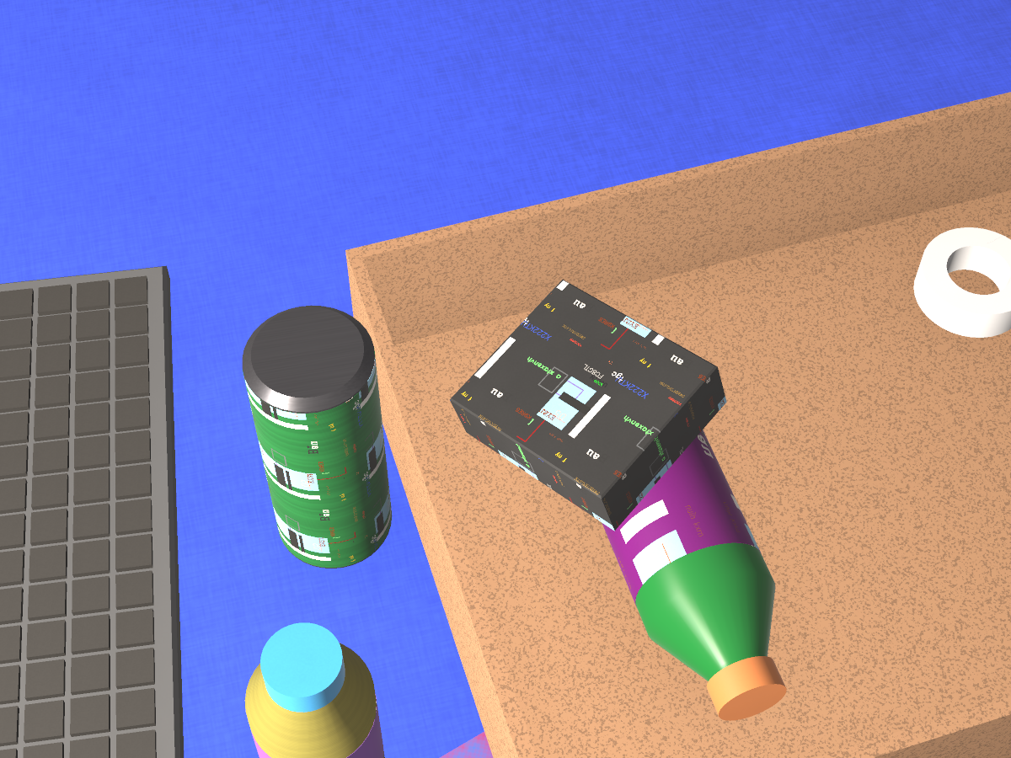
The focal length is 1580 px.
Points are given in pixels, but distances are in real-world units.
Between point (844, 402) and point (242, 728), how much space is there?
32.5 cm

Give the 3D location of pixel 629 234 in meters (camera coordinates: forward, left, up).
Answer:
(0.782, -0.061, 0.071)

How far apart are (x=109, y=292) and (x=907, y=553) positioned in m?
0.410

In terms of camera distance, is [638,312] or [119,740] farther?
[638,312]

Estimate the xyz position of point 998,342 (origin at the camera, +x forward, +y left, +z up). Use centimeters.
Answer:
(79.5, -24.8, 1.8)

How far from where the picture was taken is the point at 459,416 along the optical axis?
0.702 m

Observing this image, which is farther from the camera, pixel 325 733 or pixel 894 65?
pixel 894 65

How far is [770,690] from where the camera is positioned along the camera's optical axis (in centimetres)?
64.5

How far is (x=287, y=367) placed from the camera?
0.625 m

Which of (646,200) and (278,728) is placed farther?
(646,200)

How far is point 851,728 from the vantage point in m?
0.675

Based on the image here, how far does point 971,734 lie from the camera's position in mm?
607

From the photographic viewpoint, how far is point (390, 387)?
69.7cm

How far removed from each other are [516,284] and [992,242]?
24.5 centimetres

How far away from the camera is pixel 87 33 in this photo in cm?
93.2

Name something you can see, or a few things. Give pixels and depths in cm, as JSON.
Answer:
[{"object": "can", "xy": [320, 433], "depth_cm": 63.1}, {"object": "box", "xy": [590, 402], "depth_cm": 67.2}]

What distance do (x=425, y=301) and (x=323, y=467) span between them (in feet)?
0.483

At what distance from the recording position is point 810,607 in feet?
2.324
